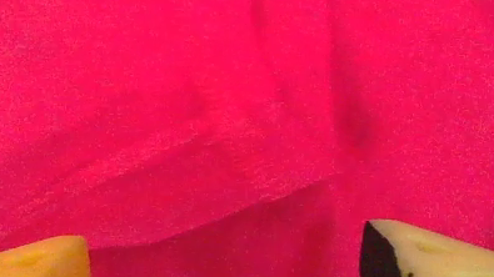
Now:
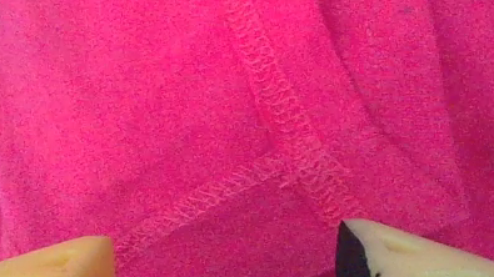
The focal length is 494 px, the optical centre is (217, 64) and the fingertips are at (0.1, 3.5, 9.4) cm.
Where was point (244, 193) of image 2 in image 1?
[172, 149]
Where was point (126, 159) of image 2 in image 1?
[63, 113]
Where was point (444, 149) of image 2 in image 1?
[328, 121]
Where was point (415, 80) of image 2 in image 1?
[313, 67]
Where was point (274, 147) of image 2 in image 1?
[201, 113]
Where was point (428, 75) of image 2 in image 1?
[322, 64]
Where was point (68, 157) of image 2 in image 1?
[1, 110]
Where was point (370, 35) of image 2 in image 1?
[284, 28]
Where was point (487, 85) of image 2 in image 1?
[357, 75]
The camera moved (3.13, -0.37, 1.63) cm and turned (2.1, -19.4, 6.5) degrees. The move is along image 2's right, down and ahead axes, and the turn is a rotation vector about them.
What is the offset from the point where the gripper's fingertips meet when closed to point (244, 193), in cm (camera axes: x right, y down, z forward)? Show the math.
Same point in image 1: (172, 149)
Lens distortion: small
With the camera's turn undone = (172, 149) rotated by (-2.1, 19.4, -6.5) degrees = (353, 166)
Disparity in x = 353 - 244 = 109 px
Pixels from centre = 353 - 217 = 136 px
Depth = (focal length * move right - pixels from centre * move ahead) / disparity = (494 * 3.13 - 136 * 1.63) / 109 = (1546.22 - 221.68) / 109 = 1324.54 / 109 = 12.2 cm
Right of the camera = (x - centre x) * depth / focal length = (244 - 217) * 12.2 / 494 = 0.7 cm
Down from the camera = (y - centre y) * depth / focal length = (193 - 64) * 12.2 / 494 = 3.2 cm
Offset = (right, down, depth) - fingertips = (0.7, 3.2, 12.2) - (0.1, 3.5, 9.4) = (0.6, -0.3, 2.8) cm
If I closed now, would that point be between the fingertips? no
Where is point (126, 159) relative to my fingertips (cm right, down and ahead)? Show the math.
Same point in image 1: (63, 113)
Lens distortion: small
With the camera's turn undone = (63, 113) rotated by (-2.1, 19.4, -6.5) degrees = (242, 136)
Disparity in x = 242 - 126 = 116 px
Pixels from centre = 242 - 217 = 25 px
Depth = (focal length * move right - pixels from centre * move ahead) / disparity = (494 * 3.13 - 25 * 1.63) / 116 = (1546.22 - 40.75) / 116 = 1505.47 / 116 = 13.0 cm
Right of the camera = (x - centre x) * depth / focal length = (126 - 217) * 13.0 / 494 = -2.4 cm
Down from the camera = (y - centre y) * depth / focal length = (159 - 64) * 13.0 / 494 = 2.5 cm
Offset = (right, down, depth) - fingertips = (-2.4, 2.5, 13.0) - (0.1, 3.5, 9.4) = (-2.5, -1.0, 3.6) cm
If I closed now, would that point be between the fingertips? no
